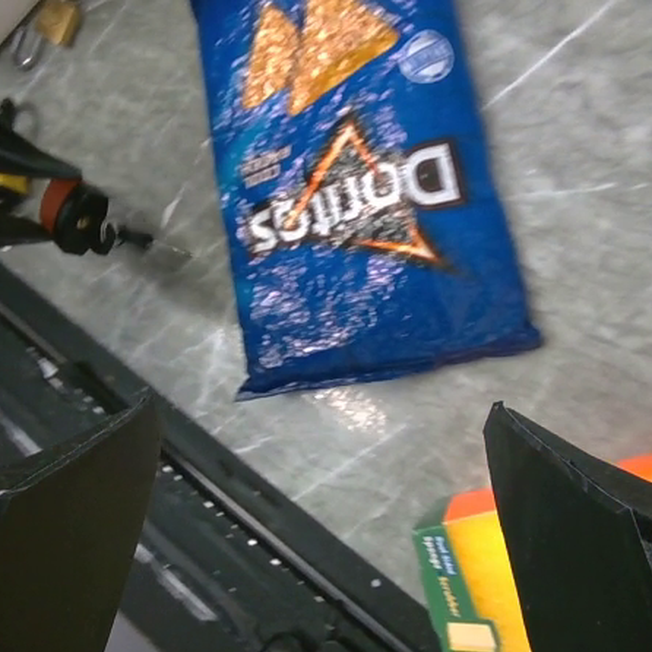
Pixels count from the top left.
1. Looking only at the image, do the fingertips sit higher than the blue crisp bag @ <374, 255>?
No.
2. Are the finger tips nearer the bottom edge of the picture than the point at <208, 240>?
Yes.
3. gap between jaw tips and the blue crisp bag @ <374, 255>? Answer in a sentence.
It's 19.0 cm.
